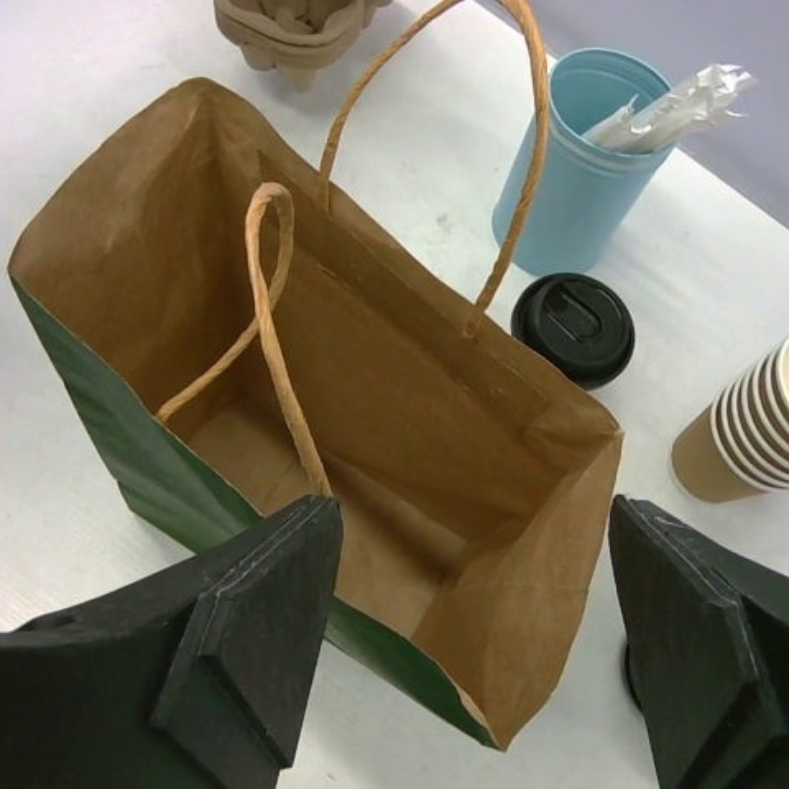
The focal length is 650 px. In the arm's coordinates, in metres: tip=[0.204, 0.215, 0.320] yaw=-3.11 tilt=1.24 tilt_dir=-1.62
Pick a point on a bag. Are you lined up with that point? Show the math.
Bag: pixel (469, 461)
Where the gripper would land if it went straight down: (366, 580)
Offset right in the picture ≈ 0.039 m
Offset up in the picture ≈ 0.049 m
Picture right, in the arm's axes = (cos(yaw), sin(yaw)) = (cos(-3.11), sin(-3.11)) = (-1.000, -0.032)
Picture up, in the arm's axes = (-sin(yaw), cos(yaw)) = (0.032, -1.000)
Move = offset right * picture right + offset up * picture up = 0.039 * (-1.000, -0.032) + 0.049 * (0.032, -1.000) = (-0.037, -0.050) m
New position = tip + move = (0.204, 0.215) + (-0.037, -0.050) = (0.167, 0.165) m
Distance to move = sqrt((-0.037)^2 + (-0.050)^2) = 0.062 m
Lined up (within 0.02 m)? 0.062 >= 0.02, so no
